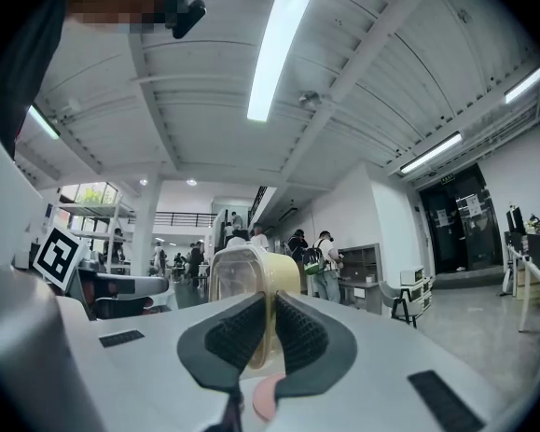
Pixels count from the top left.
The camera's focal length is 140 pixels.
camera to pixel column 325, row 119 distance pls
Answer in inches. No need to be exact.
~59 inches

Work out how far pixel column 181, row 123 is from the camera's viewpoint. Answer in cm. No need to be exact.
~165 centimetres

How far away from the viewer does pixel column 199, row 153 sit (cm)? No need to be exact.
~228 centimetres

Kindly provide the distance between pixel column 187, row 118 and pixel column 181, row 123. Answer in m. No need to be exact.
~0.14 metres

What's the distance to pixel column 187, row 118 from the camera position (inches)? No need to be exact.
~63 inches

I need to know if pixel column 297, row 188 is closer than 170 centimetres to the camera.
No

